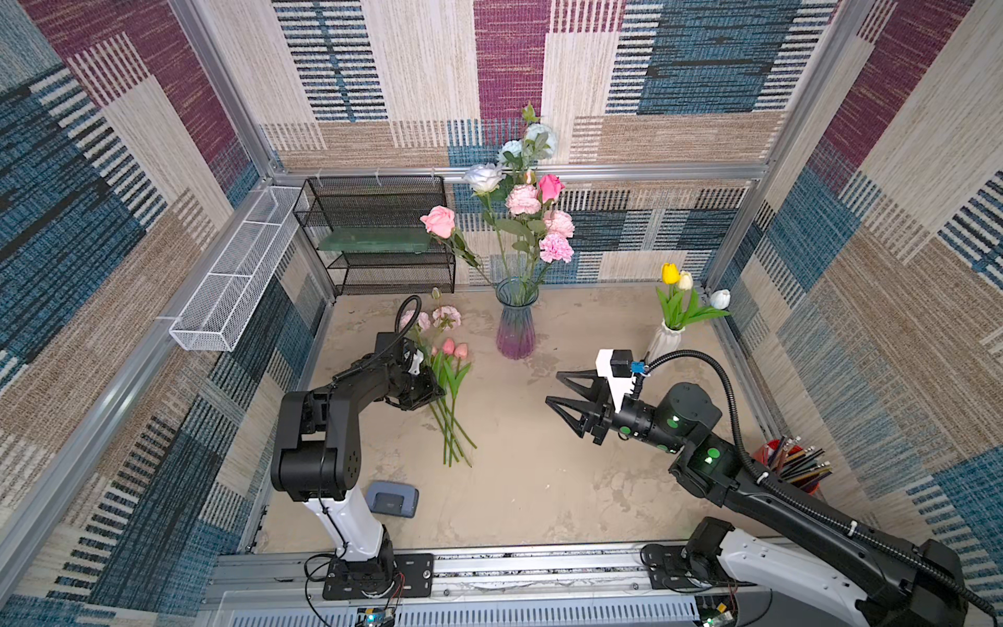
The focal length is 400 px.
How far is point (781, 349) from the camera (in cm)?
96.4
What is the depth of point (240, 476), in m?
0.840
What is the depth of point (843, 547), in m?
0.445
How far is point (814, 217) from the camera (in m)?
0.847
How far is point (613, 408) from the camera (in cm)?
57.8
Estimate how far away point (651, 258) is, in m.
1.207
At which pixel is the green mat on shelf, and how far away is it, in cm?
(349, 239), 99.5 cm
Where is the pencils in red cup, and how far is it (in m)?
(801, 460), 0.746 m
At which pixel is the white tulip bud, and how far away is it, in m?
(721, 298), 0.783 m
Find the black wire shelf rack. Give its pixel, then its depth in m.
(372, 231), 1.089 m
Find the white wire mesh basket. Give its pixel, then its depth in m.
(261, 231), 0.882 m
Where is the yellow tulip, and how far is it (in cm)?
(670, 275), 83.3 cm
